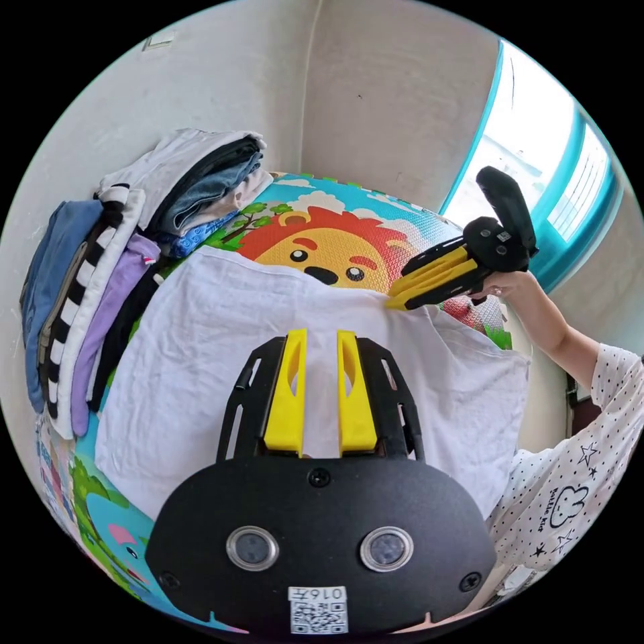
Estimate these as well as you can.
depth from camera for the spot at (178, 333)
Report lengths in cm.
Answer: roughly 20.3 cm
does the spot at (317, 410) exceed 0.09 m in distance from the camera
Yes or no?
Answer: yes
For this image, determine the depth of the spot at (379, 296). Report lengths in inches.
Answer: roughly 10.7 in
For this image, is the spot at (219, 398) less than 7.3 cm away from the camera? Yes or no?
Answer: no
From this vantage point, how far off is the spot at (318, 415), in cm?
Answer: roughly 18.9 cm
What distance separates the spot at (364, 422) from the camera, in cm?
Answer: roughly 6.6 cm
